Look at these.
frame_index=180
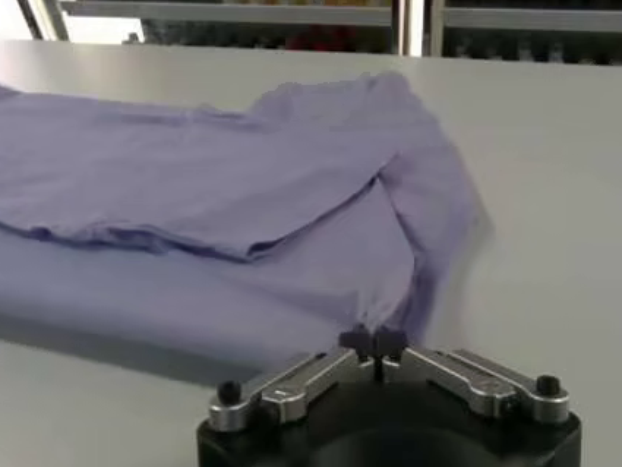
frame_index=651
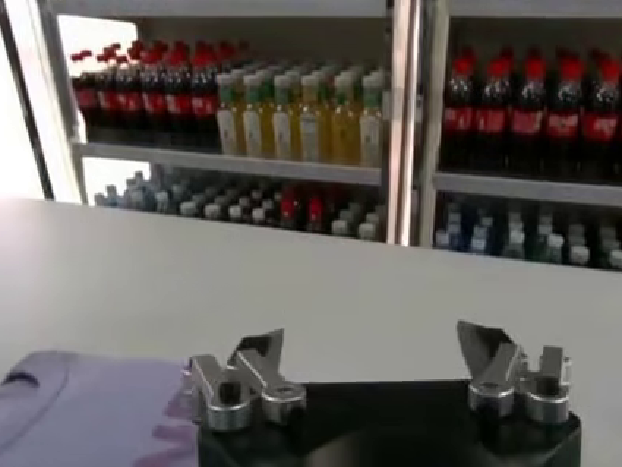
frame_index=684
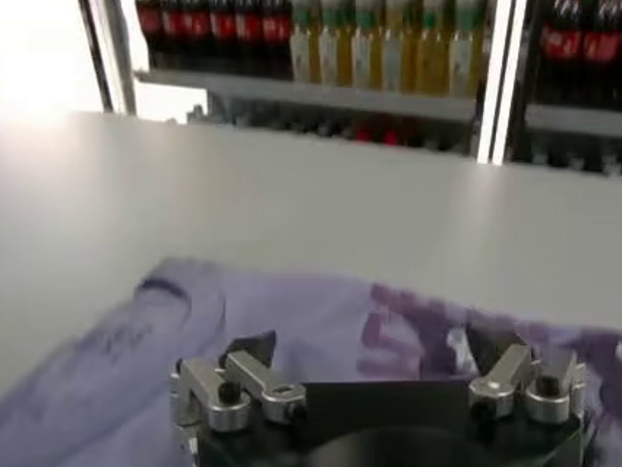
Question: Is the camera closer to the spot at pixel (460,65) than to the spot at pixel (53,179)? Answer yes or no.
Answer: No

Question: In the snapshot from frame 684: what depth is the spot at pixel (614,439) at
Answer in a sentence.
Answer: In camera coordinates, the spot at pixel (614,439) has a depth of 21.0 centimetres.

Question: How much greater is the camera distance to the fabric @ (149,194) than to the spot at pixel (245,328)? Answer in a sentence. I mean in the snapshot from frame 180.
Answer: From the viewpoint, the fabric @ (149,194) is farther than the spot at pixel (245,328) by approximately 12.4 centimetres.

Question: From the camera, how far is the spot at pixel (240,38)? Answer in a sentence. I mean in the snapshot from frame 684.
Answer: The estimated depth of the spot at pixel (240,38) from the camera is 116.8 centimetres.

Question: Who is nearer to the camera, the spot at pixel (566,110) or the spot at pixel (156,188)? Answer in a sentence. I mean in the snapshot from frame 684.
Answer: Of the two, the spot at pixel (566,110) and the spot at pixel (156,188), the one nearest the camera is the spot at pixel (156,188).

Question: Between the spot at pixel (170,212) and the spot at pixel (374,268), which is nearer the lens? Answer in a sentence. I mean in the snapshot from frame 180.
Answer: Of the spot at pixel (374,268) and the spot at pixel (170,212), the lower depth value goes to the spot at pixel (374,268).

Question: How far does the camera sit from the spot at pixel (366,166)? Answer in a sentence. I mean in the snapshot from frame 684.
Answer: From the look of it, the spot at pixel (366,166) is 51.2 centimetres from the camera.

